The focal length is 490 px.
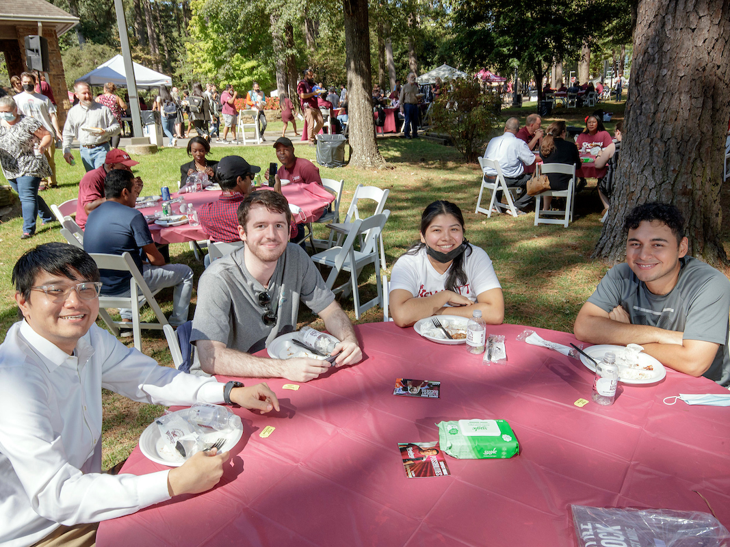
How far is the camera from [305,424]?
1.76 metres

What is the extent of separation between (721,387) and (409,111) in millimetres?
16376

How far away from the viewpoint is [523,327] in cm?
249

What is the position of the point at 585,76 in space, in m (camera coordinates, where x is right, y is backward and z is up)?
(15.03, -33.59, 13.48)

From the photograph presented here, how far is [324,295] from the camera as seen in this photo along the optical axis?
277cm

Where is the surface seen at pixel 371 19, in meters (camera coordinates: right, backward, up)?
(0.28, -20.29, 10.57)

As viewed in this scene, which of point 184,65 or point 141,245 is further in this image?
point 184,65

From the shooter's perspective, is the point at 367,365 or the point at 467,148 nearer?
the point at 367,365

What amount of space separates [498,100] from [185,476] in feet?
41.1

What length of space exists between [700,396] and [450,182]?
8971 mm

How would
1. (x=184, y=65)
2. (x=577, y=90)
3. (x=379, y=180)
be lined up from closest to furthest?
(x=379, y=180), (x=577, y=90), (x=184, y=65)

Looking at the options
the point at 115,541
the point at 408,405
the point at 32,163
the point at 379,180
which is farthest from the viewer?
the point at 379,180

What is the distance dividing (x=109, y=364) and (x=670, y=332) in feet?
8.02

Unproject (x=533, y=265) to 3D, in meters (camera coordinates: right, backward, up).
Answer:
(2.07, -6.03, 0.10)

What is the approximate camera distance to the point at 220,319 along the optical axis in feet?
7.79

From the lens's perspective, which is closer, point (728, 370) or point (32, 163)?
point (728, 370)

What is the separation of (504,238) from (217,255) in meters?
4.36

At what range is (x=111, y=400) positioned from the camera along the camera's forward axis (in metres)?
3.64

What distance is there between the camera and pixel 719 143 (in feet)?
15.7

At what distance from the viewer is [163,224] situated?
468 cm

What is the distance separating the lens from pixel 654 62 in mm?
4742

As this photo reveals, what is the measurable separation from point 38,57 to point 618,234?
1332cm

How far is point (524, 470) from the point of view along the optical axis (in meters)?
1.51
